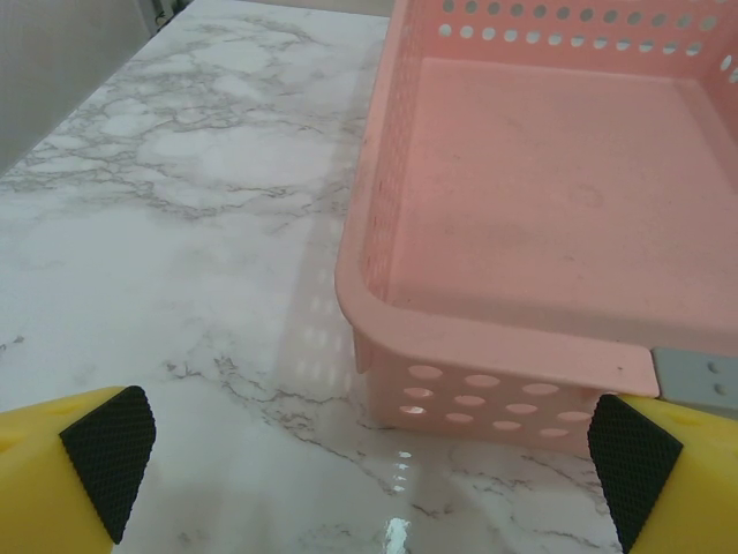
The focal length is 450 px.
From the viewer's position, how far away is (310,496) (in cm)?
14.8

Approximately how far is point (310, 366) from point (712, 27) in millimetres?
319

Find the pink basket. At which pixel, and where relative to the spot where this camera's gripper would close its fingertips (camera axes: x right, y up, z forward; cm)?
(554, 221), offset (9.1, 5.7, 12.6)

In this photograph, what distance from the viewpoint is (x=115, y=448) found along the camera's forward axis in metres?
0.09

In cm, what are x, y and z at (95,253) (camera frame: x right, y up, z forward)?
(-12.8, 1.1, 21.1)

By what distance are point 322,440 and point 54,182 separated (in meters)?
0.20

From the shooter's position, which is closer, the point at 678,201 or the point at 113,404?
the point at 113,404

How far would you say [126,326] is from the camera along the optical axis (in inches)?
7.35

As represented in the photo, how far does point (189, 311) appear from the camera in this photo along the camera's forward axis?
0.19 meters

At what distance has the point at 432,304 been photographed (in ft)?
0.62

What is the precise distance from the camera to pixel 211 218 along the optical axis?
22.5 cm

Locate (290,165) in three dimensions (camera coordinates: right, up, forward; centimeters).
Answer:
(-4.3, 6.1, 25.0)

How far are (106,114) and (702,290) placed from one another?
34.0cm

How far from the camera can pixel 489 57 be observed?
310mm

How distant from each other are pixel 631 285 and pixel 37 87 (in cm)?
40.2

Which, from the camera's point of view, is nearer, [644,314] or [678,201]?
[644,314]

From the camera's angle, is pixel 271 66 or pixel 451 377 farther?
pixel 271 66

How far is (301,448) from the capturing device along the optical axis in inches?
6.20
